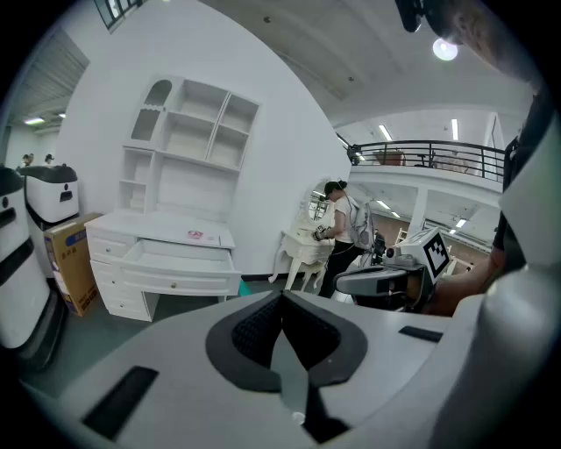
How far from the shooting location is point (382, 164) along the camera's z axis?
329.3 centimetres

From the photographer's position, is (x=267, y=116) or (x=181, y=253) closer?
(x=181, y=253)

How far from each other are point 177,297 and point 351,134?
5764 millimetres

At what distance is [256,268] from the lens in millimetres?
1676

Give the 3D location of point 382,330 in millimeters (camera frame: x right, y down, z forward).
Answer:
(47, 47, 41)

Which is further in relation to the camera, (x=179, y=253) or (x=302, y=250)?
(x=302, y=250)

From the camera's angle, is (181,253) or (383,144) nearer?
(181,253)

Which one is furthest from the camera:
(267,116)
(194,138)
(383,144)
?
(383,144)

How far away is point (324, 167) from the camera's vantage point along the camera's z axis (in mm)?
1733

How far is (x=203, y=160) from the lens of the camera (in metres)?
0.877

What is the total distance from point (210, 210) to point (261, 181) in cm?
60.8

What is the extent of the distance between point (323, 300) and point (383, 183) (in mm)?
4530

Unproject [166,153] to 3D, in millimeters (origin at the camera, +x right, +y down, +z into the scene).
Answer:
(-865, -556, 764)

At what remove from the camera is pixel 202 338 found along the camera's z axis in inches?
1.59

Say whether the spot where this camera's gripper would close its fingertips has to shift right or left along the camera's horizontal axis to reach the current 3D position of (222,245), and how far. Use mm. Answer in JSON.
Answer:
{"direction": "left", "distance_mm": 364}

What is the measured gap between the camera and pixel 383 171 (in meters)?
3.060

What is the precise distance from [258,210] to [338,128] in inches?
173.39

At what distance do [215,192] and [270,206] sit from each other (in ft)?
2.034

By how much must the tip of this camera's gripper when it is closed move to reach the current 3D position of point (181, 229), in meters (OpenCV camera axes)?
(-0.688, -0.030, 0.696)

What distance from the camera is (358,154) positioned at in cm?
382.5

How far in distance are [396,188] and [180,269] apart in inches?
193.69

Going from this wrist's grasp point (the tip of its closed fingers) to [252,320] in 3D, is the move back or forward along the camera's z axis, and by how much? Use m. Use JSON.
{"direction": "back", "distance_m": 0.047}

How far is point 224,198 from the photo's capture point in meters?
1.254

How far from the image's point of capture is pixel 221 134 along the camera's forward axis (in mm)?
1023

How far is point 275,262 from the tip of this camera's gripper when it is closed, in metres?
1.700

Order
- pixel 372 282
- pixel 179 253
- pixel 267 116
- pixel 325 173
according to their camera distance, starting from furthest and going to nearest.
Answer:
pixel 325 173, pixel 267 116, pixel 179 253, pixel 372 282

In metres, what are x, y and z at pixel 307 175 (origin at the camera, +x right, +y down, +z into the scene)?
(0.360, -0.649, 1.635)
